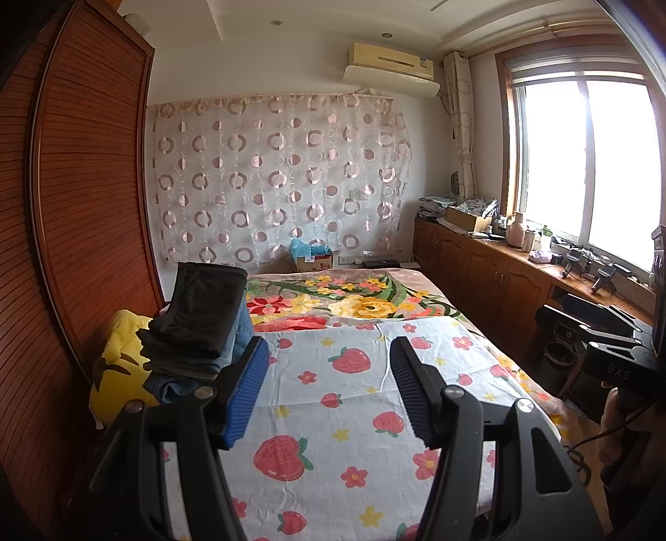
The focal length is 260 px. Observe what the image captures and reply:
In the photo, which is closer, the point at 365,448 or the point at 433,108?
the point at 365,448

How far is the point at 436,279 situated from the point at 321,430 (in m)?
2.027

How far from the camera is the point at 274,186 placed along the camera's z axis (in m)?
1.995

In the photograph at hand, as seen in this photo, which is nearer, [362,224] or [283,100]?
[283,100]

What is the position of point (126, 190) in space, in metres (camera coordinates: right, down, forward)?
(-0.910, -0.382, 0.820)

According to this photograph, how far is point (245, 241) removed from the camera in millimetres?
2104

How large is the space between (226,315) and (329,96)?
2.115 metres

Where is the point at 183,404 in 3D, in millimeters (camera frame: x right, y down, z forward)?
(-50, 44, 69)

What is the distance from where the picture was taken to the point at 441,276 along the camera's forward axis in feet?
6.711

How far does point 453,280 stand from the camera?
6.198ft

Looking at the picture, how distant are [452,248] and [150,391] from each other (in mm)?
2052

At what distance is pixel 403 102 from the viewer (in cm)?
190.8

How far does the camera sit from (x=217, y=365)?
12.58 inches

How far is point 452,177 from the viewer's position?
2.242 metres

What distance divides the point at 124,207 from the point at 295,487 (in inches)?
46.32

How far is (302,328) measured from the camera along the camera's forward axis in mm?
1076

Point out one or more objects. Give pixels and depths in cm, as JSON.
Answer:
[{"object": "strawberry-print sheet", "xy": [333, 400], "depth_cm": 40.0}]
